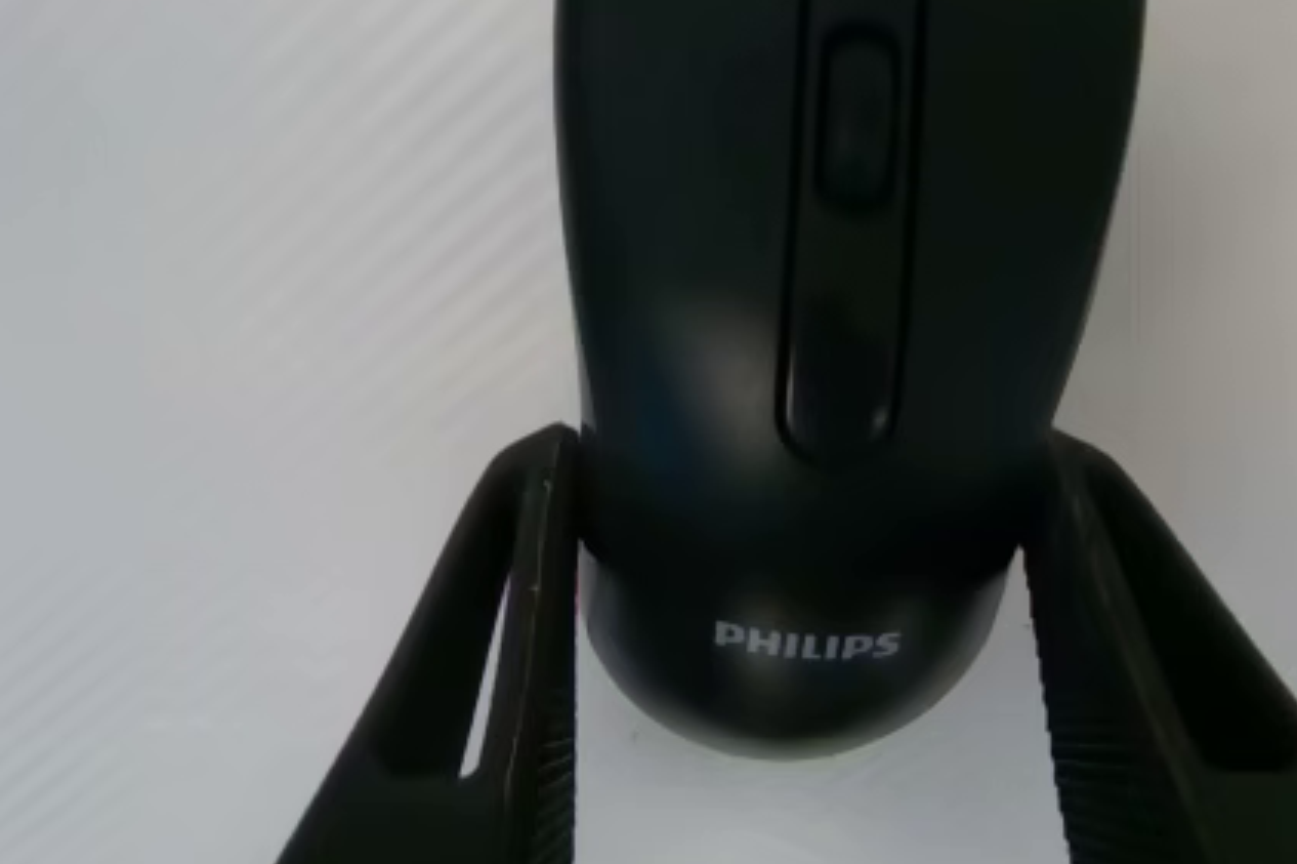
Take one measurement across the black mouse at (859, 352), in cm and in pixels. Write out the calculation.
Physical span ~ 5.0 cm
Opposite edges: (582, 352), (1074, 352)
Span in the image = 1074 - 582 = 492 px
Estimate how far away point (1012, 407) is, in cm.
10.1
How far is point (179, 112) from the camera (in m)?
0.141
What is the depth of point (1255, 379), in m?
0.160
